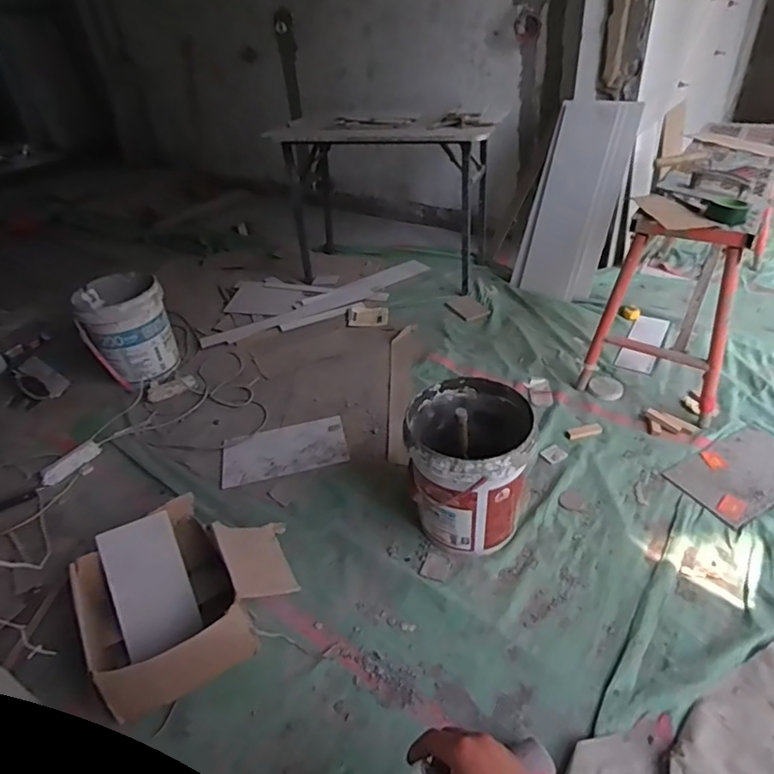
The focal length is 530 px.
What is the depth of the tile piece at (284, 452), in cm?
172.0
